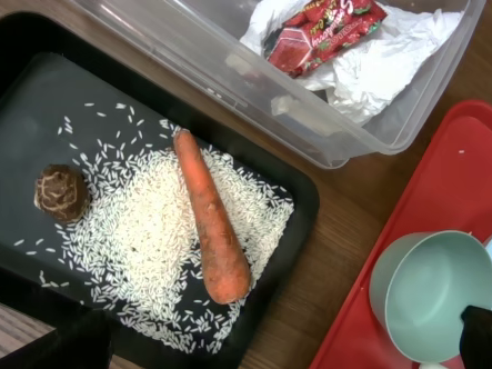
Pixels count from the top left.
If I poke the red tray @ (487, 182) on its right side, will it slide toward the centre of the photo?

yes

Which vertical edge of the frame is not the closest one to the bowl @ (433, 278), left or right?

left

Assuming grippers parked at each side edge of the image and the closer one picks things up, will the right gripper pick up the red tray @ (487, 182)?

yes

